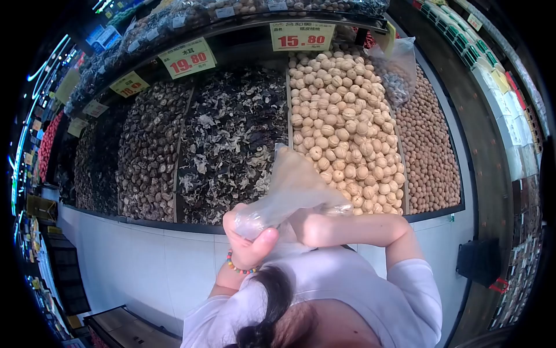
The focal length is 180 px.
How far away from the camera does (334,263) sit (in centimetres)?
25.5

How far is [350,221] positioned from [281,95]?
485 millimetres

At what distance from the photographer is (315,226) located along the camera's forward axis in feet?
0.901

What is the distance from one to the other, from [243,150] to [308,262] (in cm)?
39.2

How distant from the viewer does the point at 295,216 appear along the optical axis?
0.303 meters

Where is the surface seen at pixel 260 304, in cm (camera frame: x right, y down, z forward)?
(-2.7, 15.9, 18.7)

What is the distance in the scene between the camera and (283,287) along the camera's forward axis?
194mm

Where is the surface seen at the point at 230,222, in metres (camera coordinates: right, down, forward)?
(-0.051, 0.043, 0.171)

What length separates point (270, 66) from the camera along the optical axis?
69.5 centimetres

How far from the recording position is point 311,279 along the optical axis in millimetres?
231

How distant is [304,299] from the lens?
193 millimetres

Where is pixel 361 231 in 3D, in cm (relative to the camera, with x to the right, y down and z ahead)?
(14.1, 9.0, 28.2)

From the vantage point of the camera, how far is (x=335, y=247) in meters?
0.289

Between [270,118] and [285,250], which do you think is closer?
[285,250]

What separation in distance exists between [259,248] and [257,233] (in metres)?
0.014

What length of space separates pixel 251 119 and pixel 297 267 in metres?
0.458

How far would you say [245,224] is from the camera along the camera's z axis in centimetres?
15.7

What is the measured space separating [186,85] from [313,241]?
0.792m

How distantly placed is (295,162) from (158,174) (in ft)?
1.721
